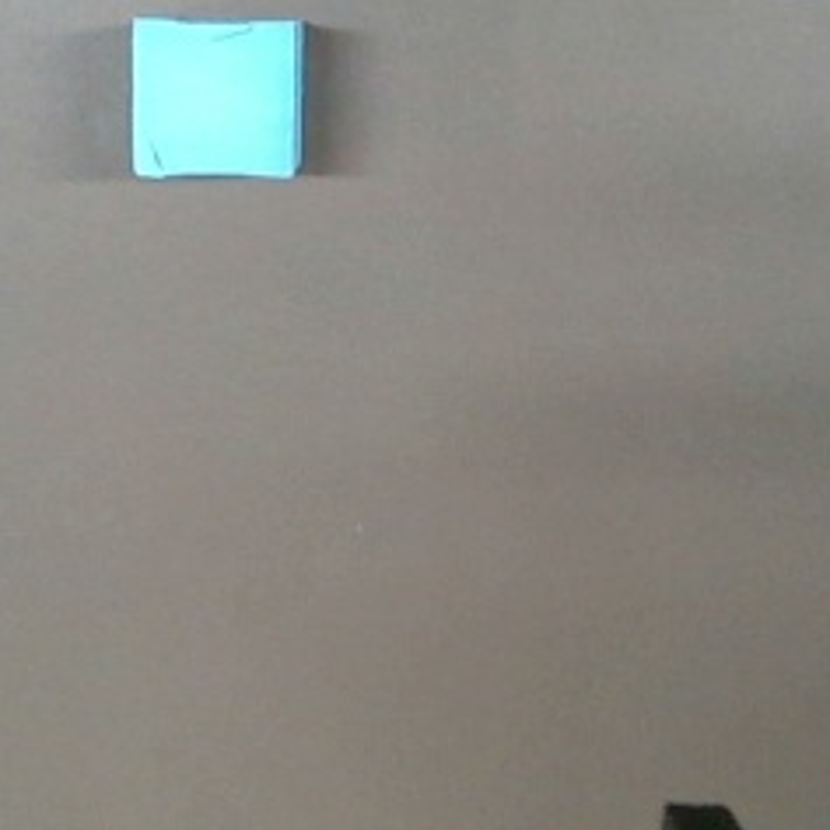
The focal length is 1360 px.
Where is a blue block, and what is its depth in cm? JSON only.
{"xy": [215, 82], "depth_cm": 51.6}
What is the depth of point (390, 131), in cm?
56.7
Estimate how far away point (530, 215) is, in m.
0.574
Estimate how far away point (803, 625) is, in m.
0.614
